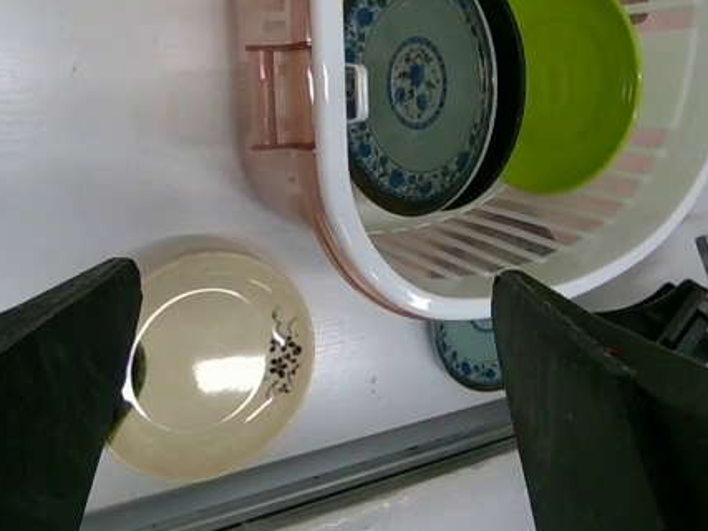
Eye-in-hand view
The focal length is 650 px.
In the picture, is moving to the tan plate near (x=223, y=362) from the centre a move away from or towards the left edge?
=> Towards.
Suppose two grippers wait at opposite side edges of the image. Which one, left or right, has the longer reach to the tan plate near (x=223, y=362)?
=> Right.
